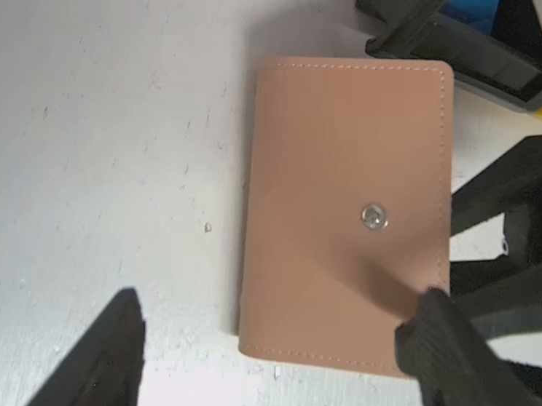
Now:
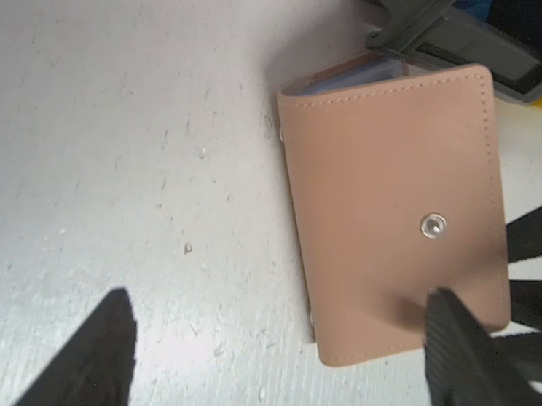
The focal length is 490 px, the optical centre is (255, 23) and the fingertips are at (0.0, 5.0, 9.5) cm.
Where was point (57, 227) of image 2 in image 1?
[97, 198]
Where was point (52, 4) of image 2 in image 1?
[95, 13]
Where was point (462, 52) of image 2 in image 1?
[456, 59]
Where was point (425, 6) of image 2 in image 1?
[414, 12]
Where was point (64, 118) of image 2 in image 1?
[103, 107]
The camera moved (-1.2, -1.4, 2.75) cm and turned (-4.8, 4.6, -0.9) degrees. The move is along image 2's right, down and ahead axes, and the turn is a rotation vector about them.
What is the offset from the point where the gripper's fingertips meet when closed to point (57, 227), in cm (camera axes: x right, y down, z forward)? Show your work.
In image 1: (97, 198)
Lens distortion: small
Corrected for the turn = (97, 198) rotated by (4.8, -4.6, 0.9) degrees = (55, 155)
Disparity in y = 155 - 227 = -72 px
Pixels from centre = 155 - 23 = 132 px
Depth = (focal length * move down - pixels from centre * move ahead) / disparity = (490 * (-1.4) - 132 * 2.75) / (-72) = (-686 - 363) / (-72) = -1049 / (-72) = 14.6 cm
Right of the camera: about -6.0 cm
Down from the camera: about 5.7 cm
From the fingertips = (right, down, depth) - fingertips = (-6.0, 5.7, 14.6) - (0.0, 5.0, 9.5) = (-6.0, 0.7, 5.1) cm
Would closing now pinch that exact spot? no
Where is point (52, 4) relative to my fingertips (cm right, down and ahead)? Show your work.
In image 1: (95, 13)
Lens distortion: small
Corrected for the turn = (95, 13) rotated by (4.8, -4.6, 0.9) degrees = (50, -32)
Disparity in y = -32 - 4 = -36 px
Pixels from centre = -32 - 23 = -55 px
Depth = (focal length * move down - pixels from centre * move ahead) / disparity = (490 * (-1.4) - (-55) * 2.75) / (-36) = (-686 - (-151.25)) / (-36) = -534.75 / (-36) = 14.9 cm
Right of the camera = (x - centre x) * depth / focal length = (52 - 255) * 14.9 / 490 = -6.2 cm
Down from the camera = (y - centre y) * depth / focal length = (4 - 23) * 14.9 / 490 = -0.6 cm
From the fingertips = (right, down, depth) - fingertips = (-6.2, -0.6, 14.9) - (0.0, 5.0, 9.5) = (-6.2, -5.6, 5.4) cm
Would closing now pinch that exact spot? no
